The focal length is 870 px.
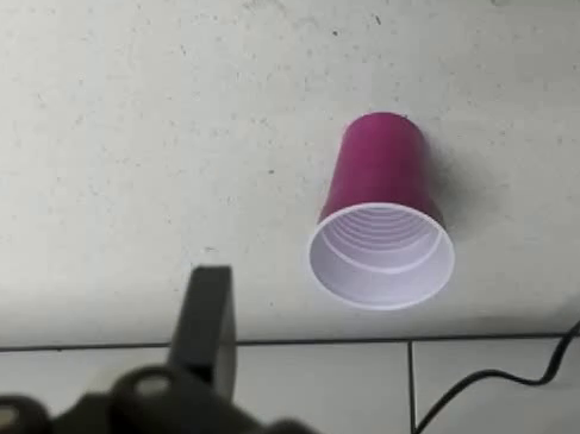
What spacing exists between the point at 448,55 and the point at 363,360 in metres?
0.301

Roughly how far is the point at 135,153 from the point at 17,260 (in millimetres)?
167

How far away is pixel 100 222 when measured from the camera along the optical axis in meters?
0.698

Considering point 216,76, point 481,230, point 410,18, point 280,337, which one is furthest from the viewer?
point 280,337

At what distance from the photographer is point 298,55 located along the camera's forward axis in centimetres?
57.9

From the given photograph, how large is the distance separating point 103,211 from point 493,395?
350mm

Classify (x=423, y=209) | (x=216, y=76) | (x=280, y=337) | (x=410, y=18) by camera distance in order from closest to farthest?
1. (x=423, y=209)
2. (x=410, y=18)
3. (x=216, y=76)
4. (x=280, y=337)

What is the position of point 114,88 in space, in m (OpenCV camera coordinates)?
(-0.123, -0.090, 0.609)

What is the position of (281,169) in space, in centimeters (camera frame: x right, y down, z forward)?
(-0.6, -3.6, 64.7)

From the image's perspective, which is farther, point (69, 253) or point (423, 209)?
point (69, 253)

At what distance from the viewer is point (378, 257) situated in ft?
1.921

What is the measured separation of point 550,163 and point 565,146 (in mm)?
17

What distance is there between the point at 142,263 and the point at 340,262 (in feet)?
0.702

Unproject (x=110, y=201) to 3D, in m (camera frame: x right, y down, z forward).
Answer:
(-0.141, -0.012, 0.684)

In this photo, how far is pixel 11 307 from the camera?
0.777 m

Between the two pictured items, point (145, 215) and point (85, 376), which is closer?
point (145, 215)

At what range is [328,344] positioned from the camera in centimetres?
77.5

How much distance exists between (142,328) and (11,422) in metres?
0.690

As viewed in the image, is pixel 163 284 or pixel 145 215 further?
pixel 163 284

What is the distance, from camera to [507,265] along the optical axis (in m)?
0.698

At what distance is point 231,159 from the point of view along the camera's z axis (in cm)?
64.4

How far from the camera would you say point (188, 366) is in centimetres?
12.4

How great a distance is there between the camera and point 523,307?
28.72 inches
